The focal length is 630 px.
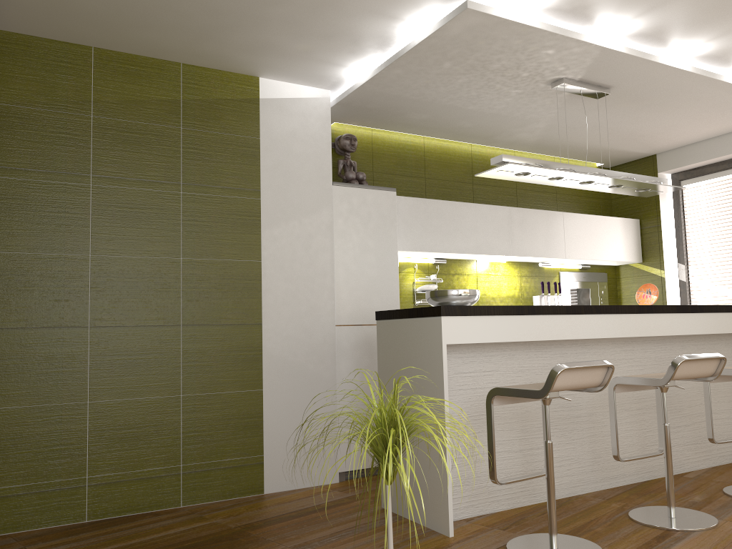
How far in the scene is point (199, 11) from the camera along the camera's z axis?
3.41 m

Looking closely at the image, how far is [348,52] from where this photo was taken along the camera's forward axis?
13.0ft

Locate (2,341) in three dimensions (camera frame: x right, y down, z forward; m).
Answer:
(-1.96, 0.36, 3.41)

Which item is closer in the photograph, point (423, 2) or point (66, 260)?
point (423, 2)

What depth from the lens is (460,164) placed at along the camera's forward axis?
5.69 metres

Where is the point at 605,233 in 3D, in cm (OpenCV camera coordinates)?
(228, -39, 605)

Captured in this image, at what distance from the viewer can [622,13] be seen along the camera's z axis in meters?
3.56

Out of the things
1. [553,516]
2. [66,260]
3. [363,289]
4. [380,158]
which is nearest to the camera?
[553,516]

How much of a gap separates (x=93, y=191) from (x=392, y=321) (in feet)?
6.25

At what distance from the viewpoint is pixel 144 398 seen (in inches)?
147

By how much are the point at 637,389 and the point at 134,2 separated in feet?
11.2

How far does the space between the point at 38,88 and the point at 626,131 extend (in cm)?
448

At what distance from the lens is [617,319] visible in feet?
12.6

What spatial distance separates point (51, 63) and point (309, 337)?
227cm

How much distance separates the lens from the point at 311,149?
4.44 meters

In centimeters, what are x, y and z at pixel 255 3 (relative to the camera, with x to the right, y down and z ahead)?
(-58, -143, 335)

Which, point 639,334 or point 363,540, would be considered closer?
point 363,540

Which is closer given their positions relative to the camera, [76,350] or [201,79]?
[76,350]

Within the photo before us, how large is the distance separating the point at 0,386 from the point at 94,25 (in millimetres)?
2038

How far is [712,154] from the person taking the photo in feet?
18.7

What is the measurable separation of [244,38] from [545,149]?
3218mm

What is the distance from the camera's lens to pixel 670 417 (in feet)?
14.1

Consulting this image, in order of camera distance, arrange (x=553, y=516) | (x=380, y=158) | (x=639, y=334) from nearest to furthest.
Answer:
(x=553, y=516)
(x=639, y=334)
(x=380, y=158)
